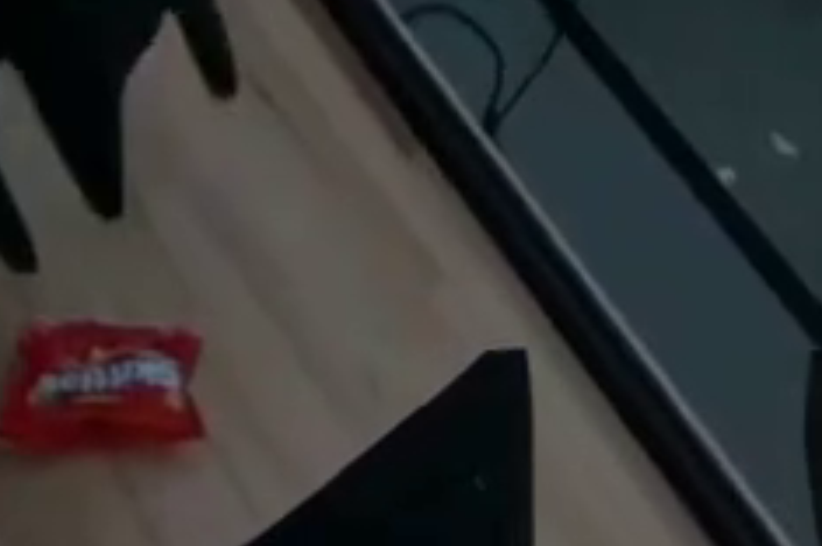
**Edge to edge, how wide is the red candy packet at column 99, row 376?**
roughly 6.9 cm

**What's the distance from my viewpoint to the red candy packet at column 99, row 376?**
roughly 47.2 cm

